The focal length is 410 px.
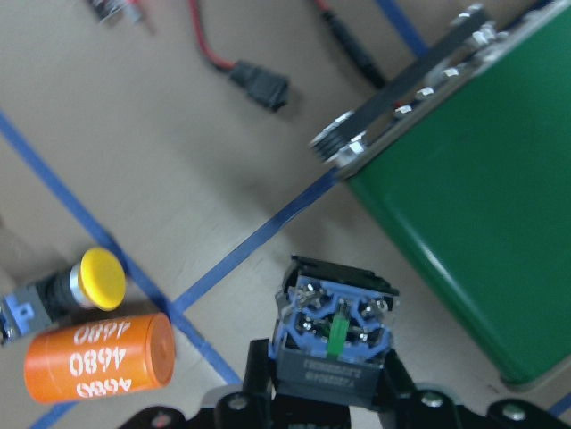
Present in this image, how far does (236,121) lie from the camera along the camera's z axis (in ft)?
0.900

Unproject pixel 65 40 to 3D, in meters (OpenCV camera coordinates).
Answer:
(-0.144, -0.113, 0.266)

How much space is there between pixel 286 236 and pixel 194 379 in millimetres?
125

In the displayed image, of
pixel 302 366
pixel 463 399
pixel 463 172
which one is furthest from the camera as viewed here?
pixel 463 399

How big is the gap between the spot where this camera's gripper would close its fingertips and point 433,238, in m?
0.093

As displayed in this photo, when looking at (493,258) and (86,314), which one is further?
(86,314)

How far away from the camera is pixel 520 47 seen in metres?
0.201

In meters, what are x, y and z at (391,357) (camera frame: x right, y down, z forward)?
(0.035, 0.048, 0.140)

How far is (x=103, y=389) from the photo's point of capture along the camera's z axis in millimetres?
256

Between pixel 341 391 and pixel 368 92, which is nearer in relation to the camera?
pixel 341 391

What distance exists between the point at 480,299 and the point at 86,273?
225 mm

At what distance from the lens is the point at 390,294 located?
5.16 inches

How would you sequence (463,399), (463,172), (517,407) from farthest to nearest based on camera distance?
(463,399) → (463,172) → (517,407)

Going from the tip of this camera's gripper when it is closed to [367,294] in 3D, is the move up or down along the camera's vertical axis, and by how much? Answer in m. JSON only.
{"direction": "up", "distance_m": 0.033}

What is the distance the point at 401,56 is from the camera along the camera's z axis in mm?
269

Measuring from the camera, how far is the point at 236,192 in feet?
0.920

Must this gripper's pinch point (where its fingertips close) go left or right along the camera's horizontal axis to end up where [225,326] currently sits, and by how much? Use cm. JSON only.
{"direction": "left", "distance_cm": 5.7}

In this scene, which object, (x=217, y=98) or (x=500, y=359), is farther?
(x=217, y=98)

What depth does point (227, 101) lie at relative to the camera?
0.894 feet

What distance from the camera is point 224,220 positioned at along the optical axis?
28.3 centimetres

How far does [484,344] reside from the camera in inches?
8.85

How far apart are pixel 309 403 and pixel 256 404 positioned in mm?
26

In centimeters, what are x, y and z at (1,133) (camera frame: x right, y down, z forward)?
(-19.1, -5.5, 27.4)

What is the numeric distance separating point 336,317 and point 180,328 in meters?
0.196

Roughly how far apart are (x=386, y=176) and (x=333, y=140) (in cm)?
3.2

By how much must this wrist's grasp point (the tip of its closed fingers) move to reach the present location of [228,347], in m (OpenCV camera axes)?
(-0.055, 0.036, 0.135)

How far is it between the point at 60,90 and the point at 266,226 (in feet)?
0.531
